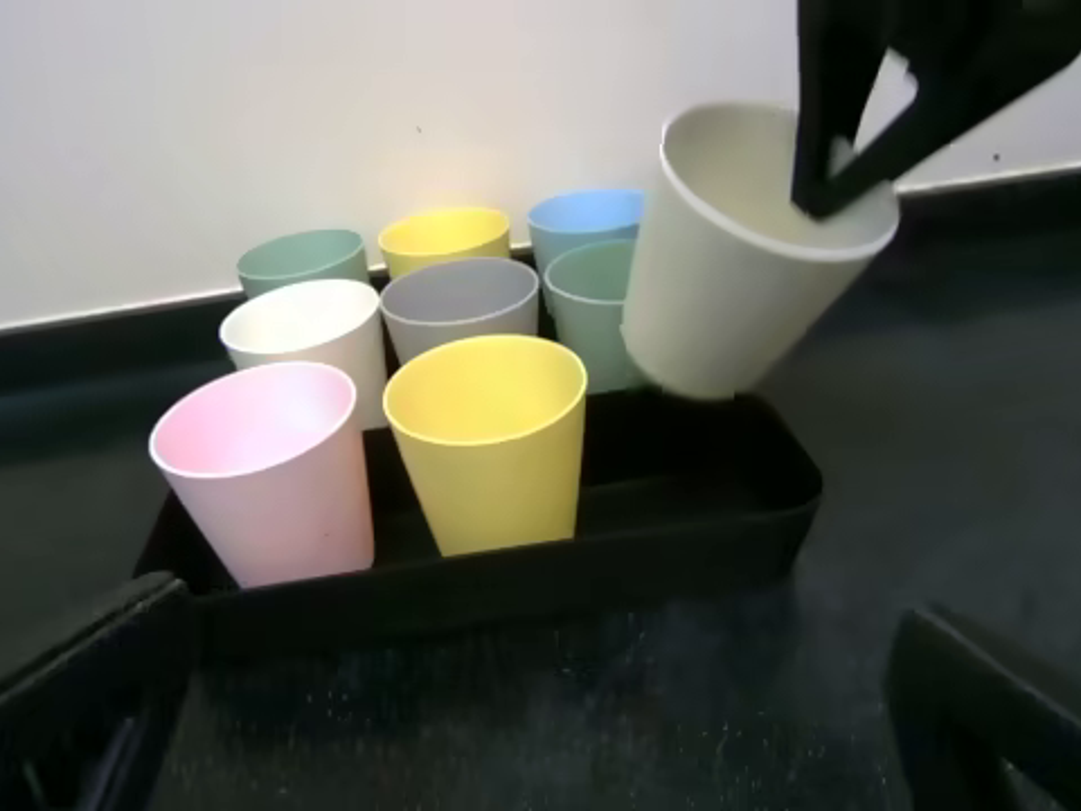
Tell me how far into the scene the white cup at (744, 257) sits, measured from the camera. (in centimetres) 20.6 centimetres
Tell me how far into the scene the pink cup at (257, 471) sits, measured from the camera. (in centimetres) 23.6 centimetres
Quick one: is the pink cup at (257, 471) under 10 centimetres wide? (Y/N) Y
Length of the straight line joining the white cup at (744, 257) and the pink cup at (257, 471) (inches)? 6.4 inches
